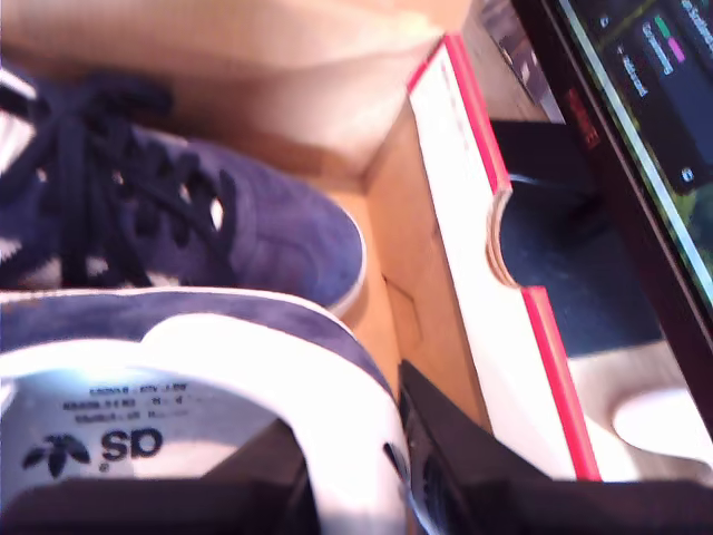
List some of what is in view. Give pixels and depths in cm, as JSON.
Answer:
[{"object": "blue shoe", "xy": [223, 368], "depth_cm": 8.8}, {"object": "shoebox", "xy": [468, 223], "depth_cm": 21.5}]

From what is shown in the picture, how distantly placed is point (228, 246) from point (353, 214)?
12.1cm

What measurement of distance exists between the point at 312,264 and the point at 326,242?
0.01 meters

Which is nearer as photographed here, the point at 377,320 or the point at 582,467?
the point at 582,467

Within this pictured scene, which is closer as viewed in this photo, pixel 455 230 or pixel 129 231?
pixel 129 231

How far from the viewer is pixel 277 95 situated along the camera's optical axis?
0.24m

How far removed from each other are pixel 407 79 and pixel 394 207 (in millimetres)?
67

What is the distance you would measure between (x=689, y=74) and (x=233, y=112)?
196 mm

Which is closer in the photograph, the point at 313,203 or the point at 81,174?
the point at 81,174

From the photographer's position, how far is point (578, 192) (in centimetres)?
36.5

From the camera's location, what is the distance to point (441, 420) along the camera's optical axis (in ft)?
0.32

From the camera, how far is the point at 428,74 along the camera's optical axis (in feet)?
0.79

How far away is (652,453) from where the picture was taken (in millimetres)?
323

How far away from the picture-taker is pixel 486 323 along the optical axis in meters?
0.20

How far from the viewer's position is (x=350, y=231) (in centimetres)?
24.7

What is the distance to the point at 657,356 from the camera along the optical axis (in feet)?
1.18

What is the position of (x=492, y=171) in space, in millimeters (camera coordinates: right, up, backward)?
(52, 39, -205)

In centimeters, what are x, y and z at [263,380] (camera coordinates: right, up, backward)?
(-1.7, -1.9, -8.7)
